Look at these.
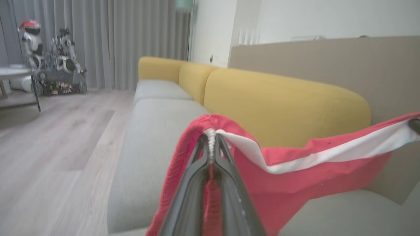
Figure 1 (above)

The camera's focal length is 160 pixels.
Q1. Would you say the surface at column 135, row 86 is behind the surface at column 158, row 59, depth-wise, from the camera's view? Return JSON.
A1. {"value": true}

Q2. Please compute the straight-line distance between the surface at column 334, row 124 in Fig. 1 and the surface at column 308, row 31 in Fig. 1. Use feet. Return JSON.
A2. {"value_ft": 3.2}

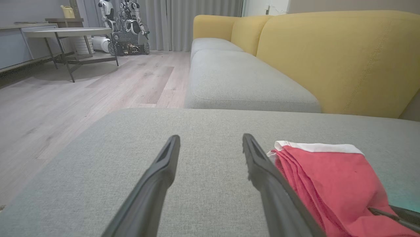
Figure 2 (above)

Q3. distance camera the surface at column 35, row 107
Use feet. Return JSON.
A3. {"value_ft": 3.7}

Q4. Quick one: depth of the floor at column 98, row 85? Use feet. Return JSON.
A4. {"value_ft": 5.0}

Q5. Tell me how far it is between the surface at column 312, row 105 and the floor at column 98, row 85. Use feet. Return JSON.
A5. {"value_ft": 5.8}

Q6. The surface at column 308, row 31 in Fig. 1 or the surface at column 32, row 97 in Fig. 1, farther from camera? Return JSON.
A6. {"value": "surface at column 32, row 97 in Fig. 1"}

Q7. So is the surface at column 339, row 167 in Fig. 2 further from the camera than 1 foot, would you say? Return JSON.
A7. {"value": false}

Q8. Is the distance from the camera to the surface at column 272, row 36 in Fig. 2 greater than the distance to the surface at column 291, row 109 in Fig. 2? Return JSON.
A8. {"value": true}

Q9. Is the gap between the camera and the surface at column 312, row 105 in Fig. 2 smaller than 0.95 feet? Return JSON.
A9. {"value": false}

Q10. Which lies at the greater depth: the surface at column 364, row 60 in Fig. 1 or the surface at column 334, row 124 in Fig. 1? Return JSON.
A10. {"value": "surface at column 364, row 60 in Fig. 1"}

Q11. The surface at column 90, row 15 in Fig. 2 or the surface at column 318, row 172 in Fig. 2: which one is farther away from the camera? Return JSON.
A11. {"value": "surface at column 90, row 15 in Fig. 2"}

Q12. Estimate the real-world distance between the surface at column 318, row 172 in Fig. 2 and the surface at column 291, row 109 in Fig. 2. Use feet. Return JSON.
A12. {"value_ft": 1.6}

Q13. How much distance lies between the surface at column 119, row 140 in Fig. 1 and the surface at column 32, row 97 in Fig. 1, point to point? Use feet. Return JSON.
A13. {"value_ft": 6.2}

